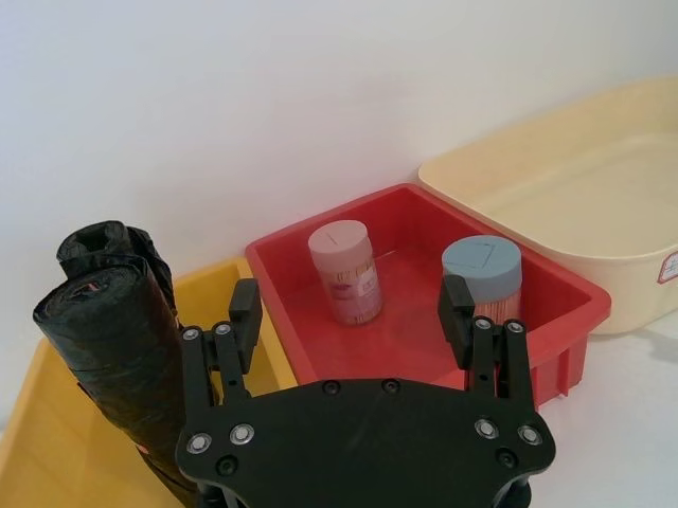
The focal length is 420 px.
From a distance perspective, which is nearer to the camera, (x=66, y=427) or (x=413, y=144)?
(x=66, y=427)

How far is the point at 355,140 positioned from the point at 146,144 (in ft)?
0.616

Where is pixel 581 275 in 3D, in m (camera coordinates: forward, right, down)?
(0.271, 0.159, 0.013)

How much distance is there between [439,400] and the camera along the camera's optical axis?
11.0 cm

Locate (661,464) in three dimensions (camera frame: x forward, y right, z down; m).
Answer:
(0.232, 0.182, 0.117)

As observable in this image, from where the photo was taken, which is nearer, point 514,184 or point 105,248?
point 105,248

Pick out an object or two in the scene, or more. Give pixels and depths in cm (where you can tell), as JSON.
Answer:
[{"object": "yellow bin", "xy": [228, 291]}, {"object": "garbage bag", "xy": [105, 359], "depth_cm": 17.9}]

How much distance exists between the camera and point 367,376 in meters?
0.325

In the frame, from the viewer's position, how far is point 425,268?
0.421m

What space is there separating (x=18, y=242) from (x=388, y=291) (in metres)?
0.310

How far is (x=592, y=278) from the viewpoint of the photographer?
26.9cm

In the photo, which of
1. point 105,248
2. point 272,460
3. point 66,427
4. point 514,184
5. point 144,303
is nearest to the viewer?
point 272,460

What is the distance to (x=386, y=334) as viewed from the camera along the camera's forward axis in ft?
1.180

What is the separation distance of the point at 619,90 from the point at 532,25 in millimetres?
165

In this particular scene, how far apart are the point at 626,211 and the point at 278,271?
1.209 ft

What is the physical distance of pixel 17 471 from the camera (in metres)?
0.245

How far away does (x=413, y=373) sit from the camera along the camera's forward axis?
1.041ft

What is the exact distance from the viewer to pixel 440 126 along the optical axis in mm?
441
